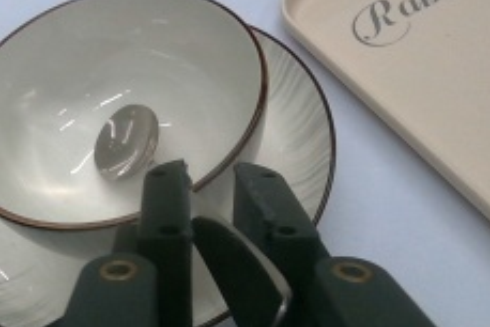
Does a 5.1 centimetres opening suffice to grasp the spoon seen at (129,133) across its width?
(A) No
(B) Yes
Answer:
B
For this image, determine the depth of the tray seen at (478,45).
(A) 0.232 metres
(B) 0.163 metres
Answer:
A
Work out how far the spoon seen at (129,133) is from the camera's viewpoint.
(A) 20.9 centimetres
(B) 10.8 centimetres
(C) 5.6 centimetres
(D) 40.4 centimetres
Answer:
A
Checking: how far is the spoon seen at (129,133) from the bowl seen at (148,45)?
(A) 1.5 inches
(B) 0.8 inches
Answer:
A
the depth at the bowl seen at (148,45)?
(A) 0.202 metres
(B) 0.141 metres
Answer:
A
